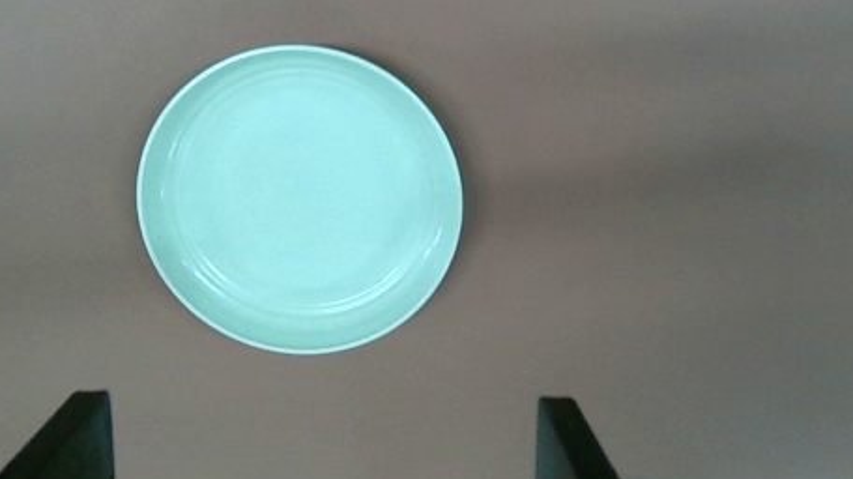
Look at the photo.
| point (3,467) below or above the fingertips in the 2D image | below |
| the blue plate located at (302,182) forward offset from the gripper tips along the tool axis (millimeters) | 298 |
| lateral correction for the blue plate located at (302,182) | left |
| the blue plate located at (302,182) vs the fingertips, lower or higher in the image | higher |
